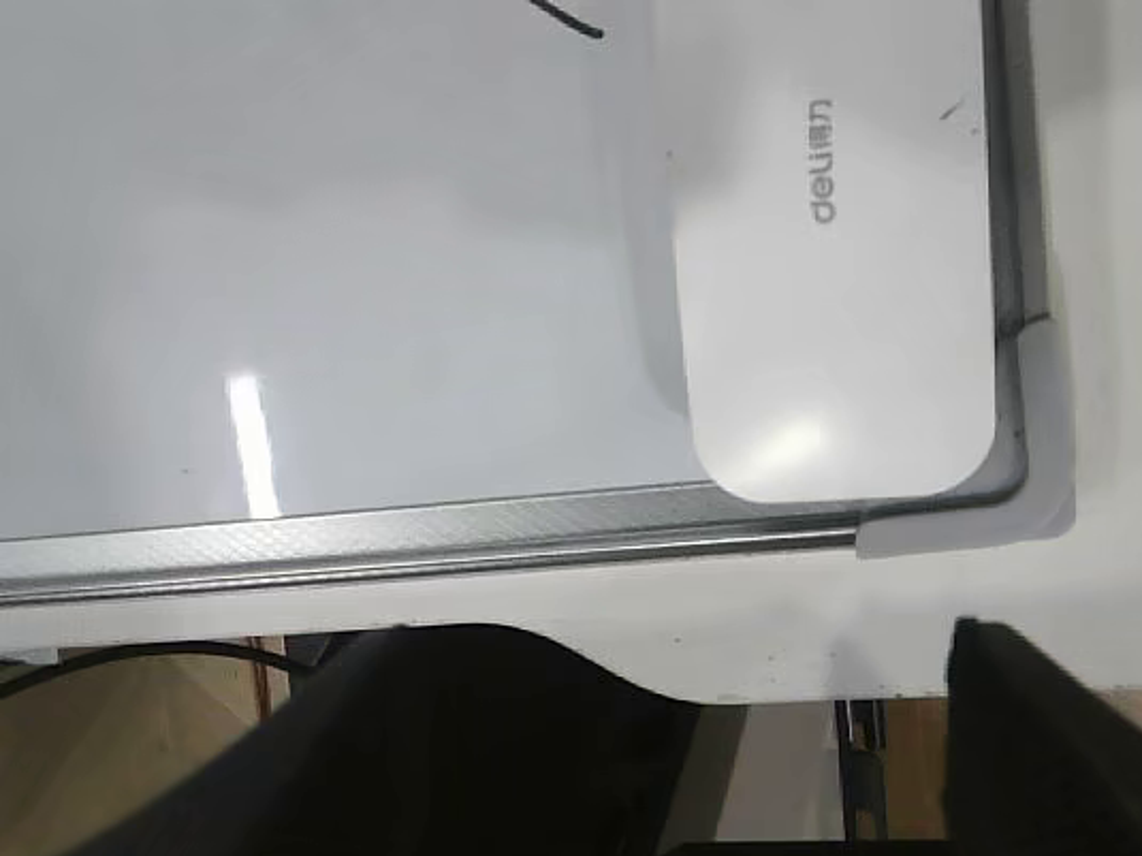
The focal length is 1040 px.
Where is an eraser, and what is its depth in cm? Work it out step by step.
Position in the image: (839, 270)
Edges: (674, 254), (990, 241)
Apparent span = sqrt((990 - 674)^2 + (254 - 241)^2) = 316 px
True span: about 6.1 cm
Distance = focal length * true span / apparent span = 1040 * 6.1 / 316 = 20.1 cm
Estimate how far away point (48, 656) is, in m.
0.31
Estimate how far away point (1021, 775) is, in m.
0.10
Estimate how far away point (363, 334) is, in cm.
26.1
